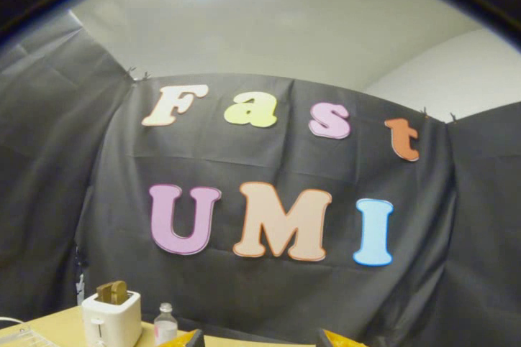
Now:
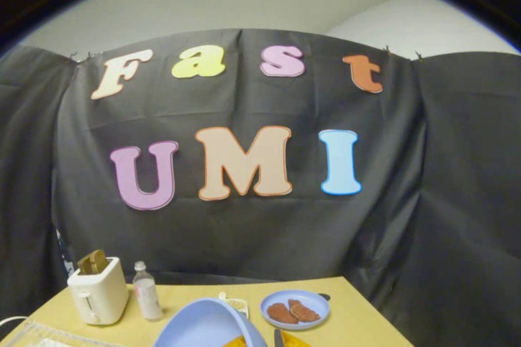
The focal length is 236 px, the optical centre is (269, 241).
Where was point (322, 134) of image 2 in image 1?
[360, 203]
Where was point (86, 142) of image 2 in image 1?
[128, 169]
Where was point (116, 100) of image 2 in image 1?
[166, 133]
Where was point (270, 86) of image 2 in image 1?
[316, 146]
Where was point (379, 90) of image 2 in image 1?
[416, 158]
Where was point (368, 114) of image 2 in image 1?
[404, 184]
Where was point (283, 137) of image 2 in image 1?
[324, 202]
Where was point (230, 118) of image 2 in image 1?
[275, 175]
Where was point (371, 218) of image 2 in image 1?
[397, 289]
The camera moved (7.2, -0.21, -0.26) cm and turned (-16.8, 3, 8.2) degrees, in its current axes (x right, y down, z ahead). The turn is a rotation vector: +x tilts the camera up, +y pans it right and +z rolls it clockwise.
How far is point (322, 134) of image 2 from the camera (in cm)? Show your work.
In image 1: (360, 203)
Lens distortion: too large to triangulate
Estimated depth ≈ 85.2 cm
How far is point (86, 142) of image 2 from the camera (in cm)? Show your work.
In image 1: (128, 169)
Lens distortion: too large to triangulate
Estimated depth ≈ 73.7 cm
